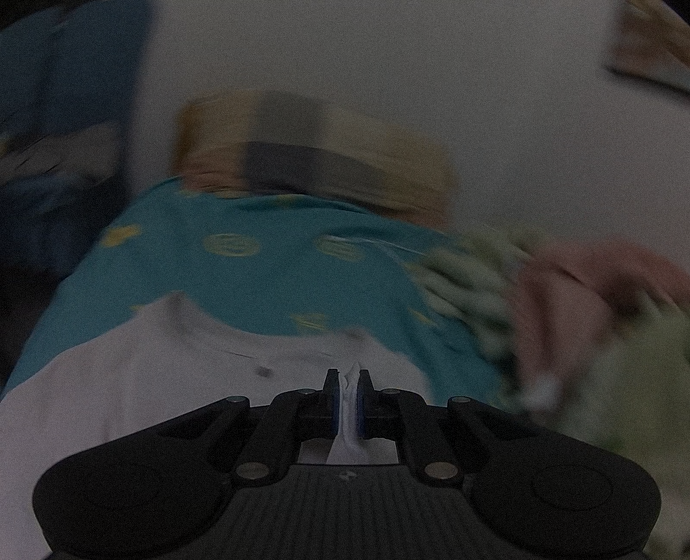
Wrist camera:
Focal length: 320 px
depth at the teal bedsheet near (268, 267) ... 374 millimeters
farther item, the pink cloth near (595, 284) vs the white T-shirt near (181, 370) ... the pink cloth
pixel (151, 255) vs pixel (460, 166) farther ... pixel (460, 166)
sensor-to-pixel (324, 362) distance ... 267 millimeters
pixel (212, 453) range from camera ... 65 millimeters
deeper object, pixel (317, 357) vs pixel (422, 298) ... pixel (422, 298)
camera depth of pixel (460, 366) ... 330 millimeters
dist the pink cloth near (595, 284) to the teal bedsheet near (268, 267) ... 418 millimeters
